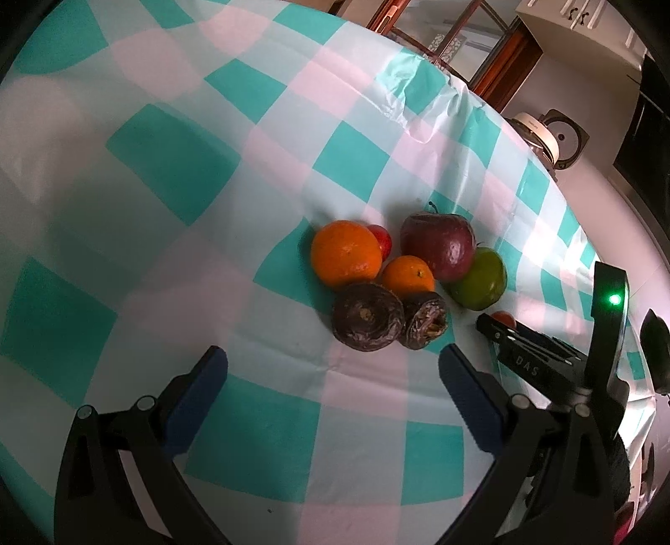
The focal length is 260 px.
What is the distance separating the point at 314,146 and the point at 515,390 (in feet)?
0.993

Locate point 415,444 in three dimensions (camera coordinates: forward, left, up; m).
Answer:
(0.126, -0.049, -0.101)

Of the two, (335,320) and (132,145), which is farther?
(335,320)

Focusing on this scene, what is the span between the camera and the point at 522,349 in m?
0.146

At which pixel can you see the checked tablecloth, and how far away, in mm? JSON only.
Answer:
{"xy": [176, 176], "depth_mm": 91}

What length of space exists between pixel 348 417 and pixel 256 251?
0.108 metres

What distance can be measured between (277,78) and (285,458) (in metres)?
0.264

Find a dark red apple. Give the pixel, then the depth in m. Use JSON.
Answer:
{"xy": [438, 246], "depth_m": 0.185}

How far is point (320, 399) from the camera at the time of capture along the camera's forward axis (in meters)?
0.123

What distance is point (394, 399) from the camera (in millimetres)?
142

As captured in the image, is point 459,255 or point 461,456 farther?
point 459,255

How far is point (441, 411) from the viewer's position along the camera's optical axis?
0.489 feet

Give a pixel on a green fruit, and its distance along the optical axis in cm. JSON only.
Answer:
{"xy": [478, 278], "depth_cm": 20.6}

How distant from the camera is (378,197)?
0.224 m

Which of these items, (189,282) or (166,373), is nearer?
(166,373)

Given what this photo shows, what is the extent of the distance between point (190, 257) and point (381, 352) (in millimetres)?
126

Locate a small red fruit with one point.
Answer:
(381, 239)

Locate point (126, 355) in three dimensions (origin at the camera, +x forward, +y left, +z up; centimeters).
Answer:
(8.7, 9.6, -3.7)

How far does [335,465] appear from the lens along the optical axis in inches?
4.03

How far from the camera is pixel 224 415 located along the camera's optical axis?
9.7cm

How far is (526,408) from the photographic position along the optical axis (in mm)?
56
